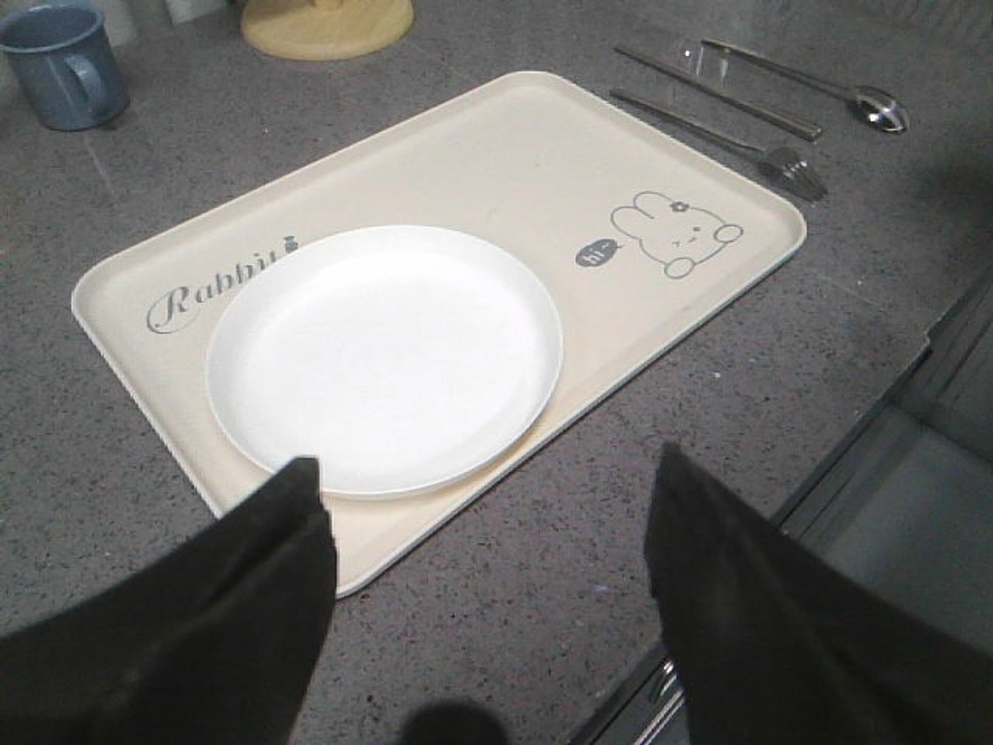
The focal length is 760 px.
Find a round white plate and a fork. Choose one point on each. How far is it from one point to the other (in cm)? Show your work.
Round white plate: pixel (391, 353), depth ≈ 41.2 cm
Fork: pixel (781, 163), depth ≈ 52.0 cm
Difference in the image plane ≈ 28.0 cm
Depth difference = 52.0 − 41.2 = 10.8 cm
Straight-line distance = √(difference in the image plane² + depth difference²) = √(28.0² + 10.8²) = 30.0 cm
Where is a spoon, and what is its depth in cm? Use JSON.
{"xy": [877, 107], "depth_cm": 55.6}
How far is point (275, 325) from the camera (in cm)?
42.4
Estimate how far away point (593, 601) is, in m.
0.324
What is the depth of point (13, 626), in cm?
32.1
